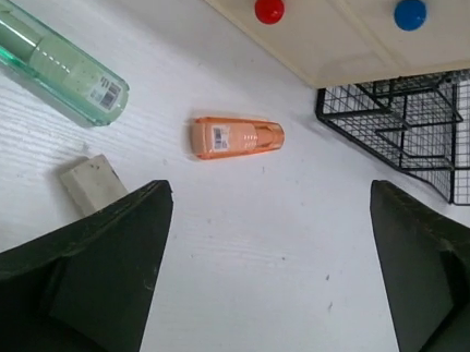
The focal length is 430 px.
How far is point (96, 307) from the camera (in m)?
0.09
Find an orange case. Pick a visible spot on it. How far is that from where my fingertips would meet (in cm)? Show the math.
Where the fingertips would meet: pixel (267, 188), depth ≈ 14.9 cm
Orange case: pixel (237, 137), depth ≈ 28.2 cm
Forward = object depth - fingertip depth = 28.2 - 14.9 = 13.3 cm
Right of the fingertips ≈ -2.5 cm
Down from the fingertips ≈ -1.9 cm
Straight-line distance = √(forward² + right² + down²) = √(13.3² + (-2.5)² + (-1.9)²) = 13.7 cm
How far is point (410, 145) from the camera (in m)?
0.55
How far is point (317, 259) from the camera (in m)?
0.37
